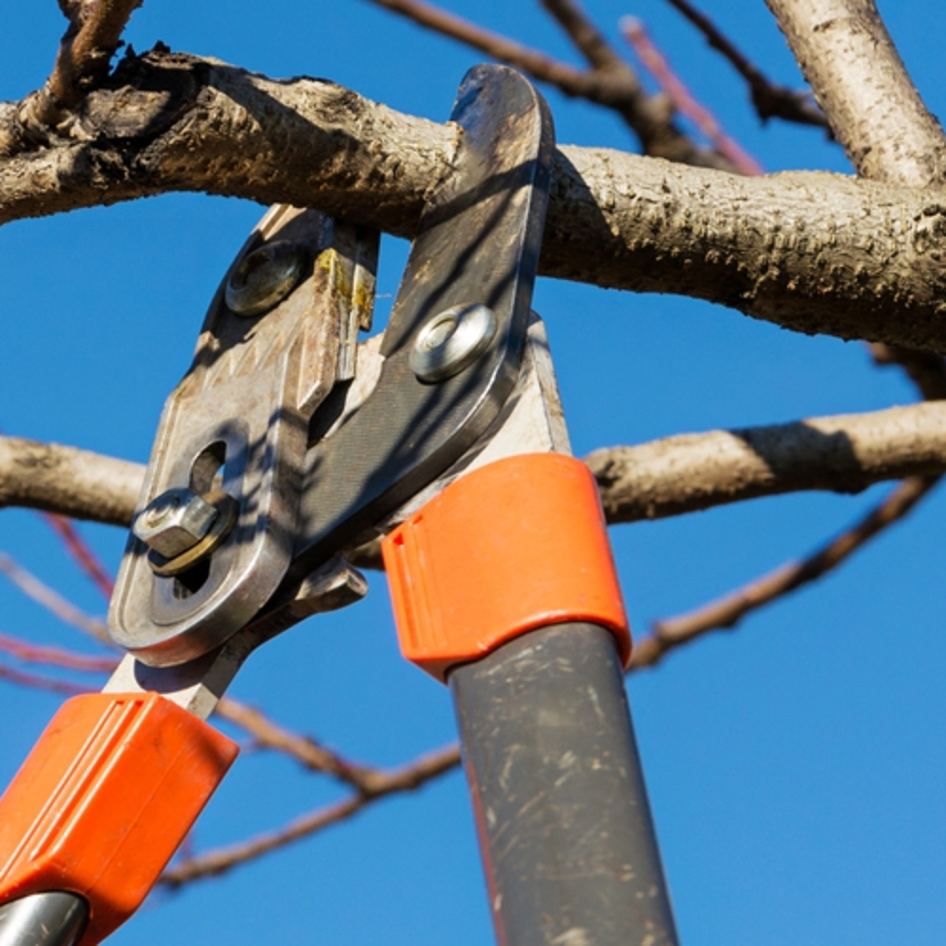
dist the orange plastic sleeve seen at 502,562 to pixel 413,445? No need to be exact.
0.03 meters or so.
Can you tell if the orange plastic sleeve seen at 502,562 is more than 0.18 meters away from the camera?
yes
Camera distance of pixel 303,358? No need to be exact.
0.43 meters.
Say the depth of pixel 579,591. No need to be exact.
Somewhere near 0.38 meters.
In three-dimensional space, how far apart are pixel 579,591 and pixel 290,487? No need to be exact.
Around 0.06 meters, point to point.
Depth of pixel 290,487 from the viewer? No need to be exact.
0.42 meters.
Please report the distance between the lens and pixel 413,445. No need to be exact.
The camera is 0.40 meters from pixel 413,445.
